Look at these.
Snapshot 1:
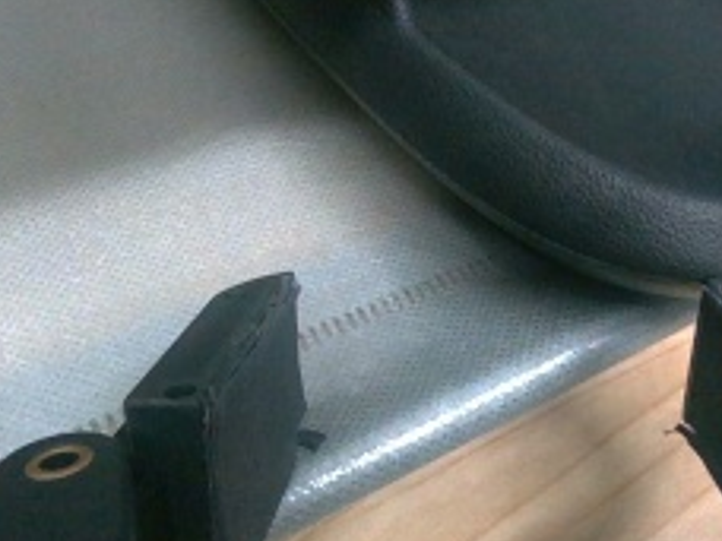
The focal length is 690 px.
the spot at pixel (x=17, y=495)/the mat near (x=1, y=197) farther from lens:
the mat near (x=1, y=197)
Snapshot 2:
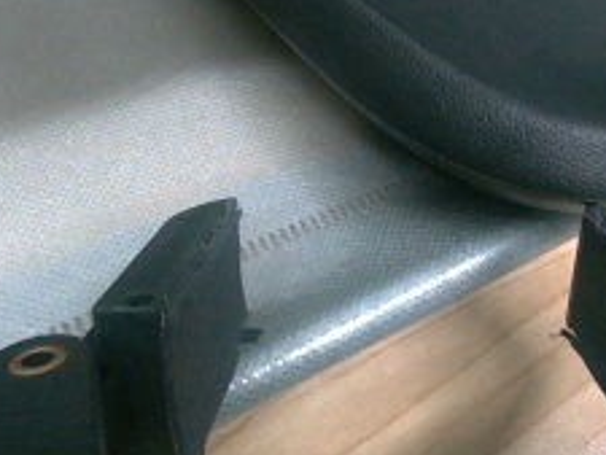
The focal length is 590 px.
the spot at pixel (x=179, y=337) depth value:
6.9 cm
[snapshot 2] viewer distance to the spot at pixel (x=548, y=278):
11.7 cm
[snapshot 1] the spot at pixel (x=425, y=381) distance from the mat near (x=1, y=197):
8.7 cm
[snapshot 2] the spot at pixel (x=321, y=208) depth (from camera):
12.1 cm
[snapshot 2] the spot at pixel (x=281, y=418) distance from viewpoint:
10.2 cm
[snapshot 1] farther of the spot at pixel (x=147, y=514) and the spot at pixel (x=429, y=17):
the spot at pixel (x=429, y=17)
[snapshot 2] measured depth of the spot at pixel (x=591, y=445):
9.9 cm
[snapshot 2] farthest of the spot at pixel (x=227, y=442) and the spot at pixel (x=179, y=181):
the spot at pixel (x=179, y=181)
